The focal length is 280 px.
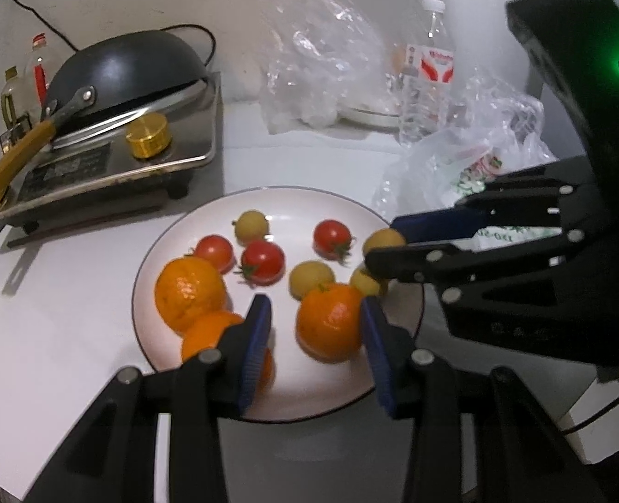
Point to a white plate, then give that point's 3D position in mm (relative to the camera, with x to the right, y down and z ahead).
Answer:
[286, 378], at (-12, 68, 140)

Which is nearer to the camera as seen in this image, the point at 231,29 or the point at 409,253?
the point at 409,253

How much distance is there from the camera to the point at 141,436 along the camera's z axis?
0.053 meters

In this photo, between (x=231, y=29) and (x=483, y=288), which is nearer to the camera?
(x=483, y=288)

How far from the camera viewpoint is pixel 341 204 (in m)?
0.216

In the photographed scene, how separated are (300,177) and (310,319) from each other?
0.680 ft

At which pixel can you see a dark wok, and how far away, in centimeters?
(131, 69), 25.2 centimeters

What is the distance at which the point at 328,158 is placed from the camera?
1.119 ft

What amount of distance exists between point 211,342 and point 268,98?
353mm

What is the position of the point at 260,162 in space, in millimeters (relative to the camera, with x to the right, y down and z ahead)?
(-61, -108, 329)

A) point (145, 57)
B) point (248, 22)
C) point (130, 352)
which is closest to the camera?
point (130, 352)

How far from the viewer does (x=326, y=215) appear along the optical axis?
21.9cm

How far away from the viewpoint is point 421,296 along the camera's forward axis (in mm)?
150

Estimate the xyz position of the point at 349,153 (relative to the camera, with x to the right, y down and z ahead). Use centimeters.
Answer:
(5.2, -12.7, 35.2)

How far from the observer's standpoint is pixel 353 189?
28.9 cm

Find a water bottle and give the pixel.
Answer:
[429, 74]

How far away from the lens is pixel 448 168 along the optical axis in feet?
0.957

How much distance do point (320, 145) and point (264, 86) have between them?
121mm

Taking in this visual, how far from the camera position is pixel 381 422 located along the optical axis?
5.04 inches

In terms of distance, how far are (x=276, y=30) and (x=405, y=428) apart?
1.539 feet
